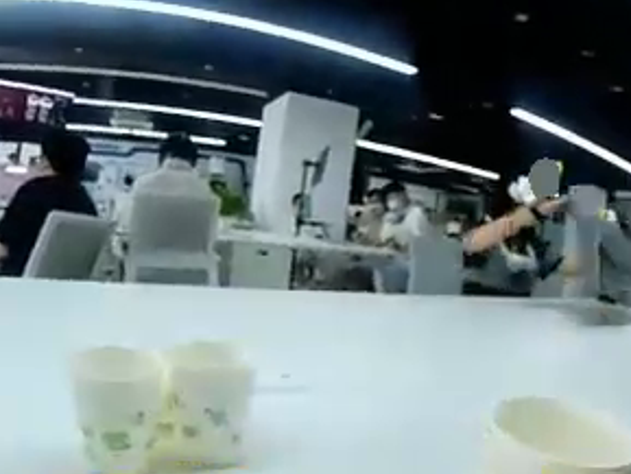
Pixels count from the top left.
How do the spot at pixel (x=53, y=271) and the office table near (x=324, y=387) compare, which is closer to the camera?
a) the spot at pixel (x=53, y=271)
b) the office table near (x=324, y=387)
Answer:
b)
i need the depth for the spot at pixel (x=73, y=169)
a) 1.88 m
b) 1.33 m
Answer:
a)
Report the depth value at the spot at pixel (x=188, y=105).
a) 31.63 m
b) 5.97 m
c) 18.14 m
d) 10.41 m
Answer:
b)
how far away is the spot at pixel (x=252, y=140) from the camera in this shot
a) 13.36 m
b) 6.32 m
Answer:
b)
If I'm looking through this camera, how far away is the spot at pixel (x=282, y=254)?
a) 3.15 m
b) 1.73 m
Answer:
a)
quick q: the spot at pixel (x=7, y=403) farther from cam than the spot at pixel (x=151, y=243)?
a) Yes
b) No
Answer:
b)
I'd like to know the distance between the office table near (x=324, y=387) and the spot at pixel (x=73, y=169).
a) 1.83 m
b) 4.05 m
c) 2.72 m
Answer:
a)
